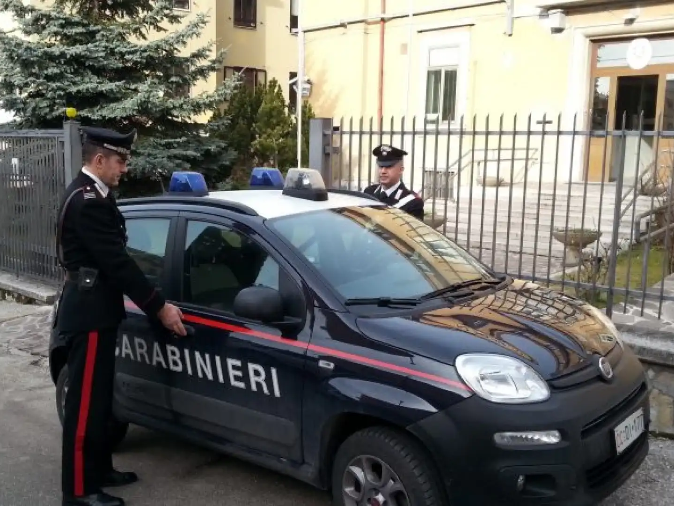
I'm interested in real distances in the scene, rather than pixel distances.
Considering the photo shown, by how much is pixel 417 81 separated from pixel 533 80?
2789 mm

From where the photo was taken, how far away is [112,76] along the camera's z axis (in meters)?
10.9

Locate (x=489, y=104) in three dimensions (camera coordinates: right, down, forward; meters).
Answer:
(3.05, -2.97, 14.36)

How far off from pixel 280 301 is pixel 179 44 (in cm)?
874

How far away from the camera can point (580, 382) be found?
3111 mm

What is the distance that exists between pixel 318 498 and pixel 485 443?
136 cm

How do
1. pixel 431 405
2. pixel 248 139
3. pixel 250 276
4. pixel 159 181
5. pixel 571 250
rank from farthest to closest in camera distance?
pixel 248 139
pixel 159 181
pixel 571 250
pixel 250 276
pixel 431 405

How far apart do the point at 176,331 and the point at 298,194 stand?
1.13m

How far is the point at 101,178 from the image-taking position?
372 centimetres

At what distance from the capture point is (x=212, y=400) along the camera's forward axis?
3797 mm

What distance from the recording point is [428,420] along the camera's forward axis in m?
2.97

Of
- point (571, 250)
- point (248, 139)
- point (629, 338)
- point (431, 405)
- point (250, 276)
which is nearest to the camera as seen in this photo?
point (431, 405)

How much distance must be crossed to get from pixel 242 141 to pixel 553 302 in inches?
393

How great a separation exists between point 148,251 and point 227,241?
2.22 feet

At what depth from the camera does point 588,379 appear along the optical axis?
3.16 m

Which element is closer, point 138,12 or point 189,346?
point 189,346

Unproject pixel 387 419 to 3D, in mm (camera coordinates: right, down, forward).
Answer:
(216, 716, 3063)

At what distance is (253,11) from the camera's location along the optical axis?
23.5 meters

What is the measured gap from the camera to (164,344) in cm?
401

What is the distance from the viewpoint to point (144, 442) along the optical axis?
475 cm

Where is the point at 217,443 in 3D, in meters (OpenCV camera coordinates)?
(-0.66, 1.05, 3.84)

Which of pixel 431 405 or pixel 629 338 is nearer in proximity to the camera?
pixel 431 405
